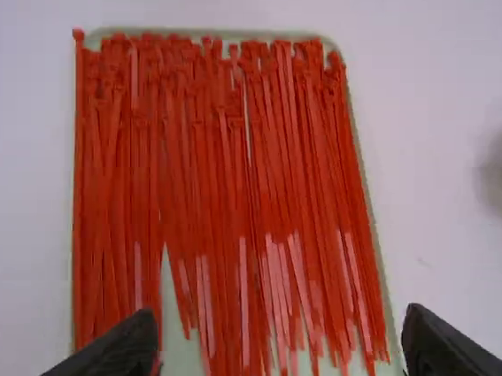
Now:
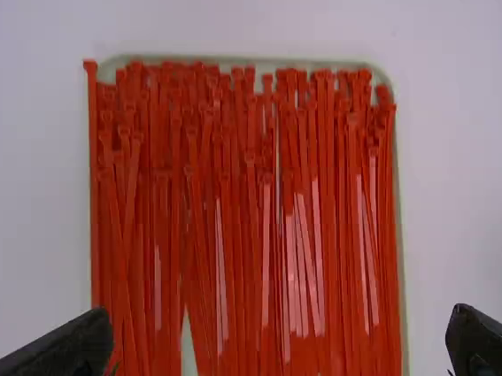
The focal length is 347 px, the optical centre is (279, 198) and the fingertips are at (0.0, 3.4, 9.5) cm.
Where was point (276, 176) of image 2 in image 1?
[245, 122]
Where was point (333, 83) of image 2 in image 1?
[289, 49]
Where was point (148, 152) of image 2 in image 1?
[129, 103]
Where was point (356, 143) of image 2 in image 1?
[314, 94]
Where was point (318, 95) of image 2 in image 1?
[277, 58]
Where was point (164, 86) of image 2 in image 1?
[143, 52]
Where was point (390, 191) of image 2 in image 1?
[349, 132]
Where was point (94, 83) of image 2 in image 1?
[81, 48]
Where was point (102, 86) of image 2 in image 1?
[88, 52]
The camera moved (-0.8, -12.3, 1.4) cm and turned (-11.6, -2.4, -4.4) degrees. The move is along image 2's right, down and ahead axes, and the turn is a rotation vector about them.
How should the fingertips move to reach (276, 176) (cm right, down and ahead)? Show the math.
Match in image 1: (245, 122)
Lens distortion: small
Without the rotation = (245, 122) rotated by (11.6, 2.4, 4.4) degrees = (267, 42)
Disparity in y = 42 − 176 = -134 px
Pixels from centre = 42 − 198 = -156 px
Depth = (focal length × move down − pixels from centre × move ahead) ÷ disparity = (347 × (-12.3) − (-156) × 1.4) ÷ (-134) = (-4268.1 − (-218.4)) ÷ (-134) = -4049.7 ÷ (-134) = 30.2 cm
Right of the camera = (x − centre x) × depth ÷ focal length = (276 − 279) × 30.2 ÷ 347 = -0.3 cm
Down from the camera = (y − centre y) × depth ÷ focal length = (176 − 198) × 30.2 ÷ 347 = -1.9 cm
From the fingertips = (right, down, depth) − fingertips = (-0.3, -1.9, 30.2) − (0.0, 3.4, 9.5) = (-0.3, -5.3, 20.7) cm
Between the fingers? no
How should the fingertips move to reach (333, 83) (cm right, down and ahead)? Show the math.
Match in image 1: (289, 49)
Lens distortion: small
Without the rotation = (289, 49) rotated by (11.6, 2.4, 4.4) degrees = (321, -42)
Disparity in y = -42 − 83 = -125 px
Pixels from centre = -42 − 198 = -240 px
Depth = (focal length × move down − pixels from centre × move ahead) ÷ disparity = (347 × (-12.3) − (-240) × 1.4) ÷ (-125) = (-4268.1 − (-336)) ÷ (-125) = -3932.1 ÷ (-125) = 31.5 cm
Right of the camera = (x − centre x) × depth ÷ focal length = (333 − 279) × 31.5 ÷ 347 = 4.9 cm
Down from the camera = (y − centre y) × depth ÷ focal length = (83 − 198) × 31.5 ÷ 347 = -10.4 cm
From the fingertips = (right, down, depth) − fingertips = (4.9, -10.4, 31.5) − (0.0, 3.4, 9.5) = (4.9, -13.8, 22.0) cm
Between the fingers? no
